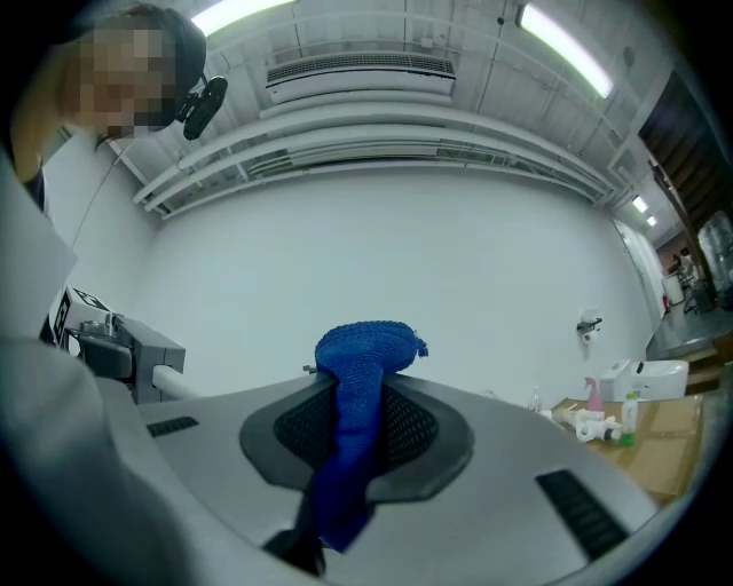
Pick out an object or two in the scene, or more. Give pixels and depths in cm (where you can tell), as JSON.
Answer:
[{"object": "cloth", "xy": [361, 356], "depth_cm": 9.1}, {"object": "handle", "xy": [173, 383]}]

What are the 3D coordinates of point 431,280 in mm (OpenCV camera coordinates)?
(364, -39, 902)

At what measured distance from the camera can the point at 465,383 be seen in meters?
0.686

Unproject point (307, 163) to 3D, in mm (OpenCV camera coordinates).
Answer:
(-490, -1083, 1262)

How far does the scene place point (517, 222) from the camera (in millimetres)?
1051

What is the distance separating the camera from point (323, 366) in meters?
0.096

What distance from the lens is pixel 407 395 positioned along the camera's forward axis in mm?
74

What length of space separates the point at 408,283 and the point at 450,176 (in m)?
1.135

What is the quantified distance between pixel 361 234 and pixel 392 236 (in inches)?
7.51

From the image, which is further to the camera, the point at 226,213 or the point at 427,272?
the point at 226,213

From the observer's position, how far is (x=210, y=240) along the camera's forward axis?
1.125m

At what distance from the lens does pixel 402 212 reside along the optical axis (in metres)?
1.102

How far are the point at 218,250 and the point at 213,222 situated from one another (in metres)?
0.402

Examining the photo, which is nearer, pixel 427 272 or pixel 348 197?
pixel 427 272

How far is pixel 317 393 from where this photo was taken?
0.077 m

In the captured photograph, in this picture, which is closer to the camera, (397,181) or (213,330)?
(213,330)

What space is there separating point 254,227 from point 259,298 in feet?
1.959

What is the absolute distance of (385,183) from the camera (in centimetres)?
122.4
